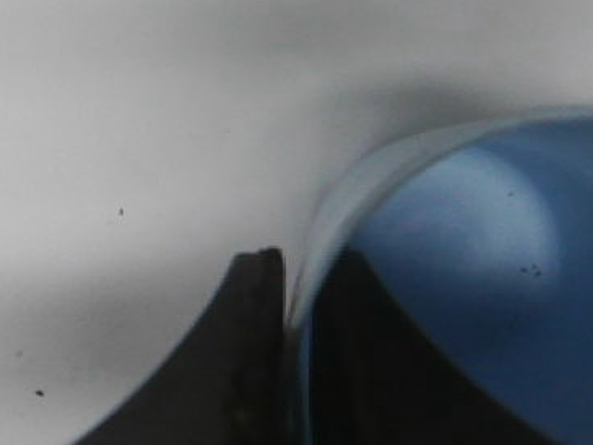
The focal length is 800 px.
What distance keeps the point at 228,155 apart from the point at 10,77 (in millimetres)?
46

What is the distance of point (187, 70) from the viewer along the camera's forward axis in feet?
0.524

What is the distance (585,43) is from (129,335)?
11.2 centimetres

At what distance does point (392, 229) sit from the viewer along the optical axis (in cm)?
16.8

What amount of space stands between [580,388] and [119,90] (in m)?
0.107

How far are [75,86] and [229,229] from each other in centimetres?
4.3

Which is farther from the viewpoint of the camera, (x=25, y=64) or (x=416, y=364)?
(x=25, y=64)

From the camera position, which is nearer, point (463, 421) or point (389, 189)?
point (463, 421)

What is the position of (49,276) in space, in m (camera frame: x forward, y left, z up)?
(0.166, 0.050, -0.011)

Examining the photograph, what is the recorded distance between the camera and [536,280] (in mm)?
169

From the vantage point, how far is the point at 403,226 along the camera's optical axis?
168 mm

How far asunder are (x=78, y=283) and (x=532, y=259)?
0.093 m

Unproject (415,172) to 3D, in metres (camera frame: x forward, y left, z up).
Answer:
(0.164, -0.024, 0.010)

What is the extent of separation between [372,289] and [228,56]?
0.076 m

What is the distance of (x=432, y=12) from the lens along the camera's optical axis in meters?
0.161

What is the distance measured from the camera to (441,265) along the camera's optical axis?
0.558 feet

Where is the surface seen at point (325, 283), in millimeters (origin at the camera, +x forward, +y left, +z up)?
(103, -4, -8)

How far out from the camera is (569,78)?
165 millimetres

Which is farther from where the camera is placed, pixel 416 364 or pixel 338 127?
pixel 338 127

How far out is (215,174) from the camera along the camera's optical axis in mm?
164

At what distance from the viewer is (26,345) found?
0.168 m
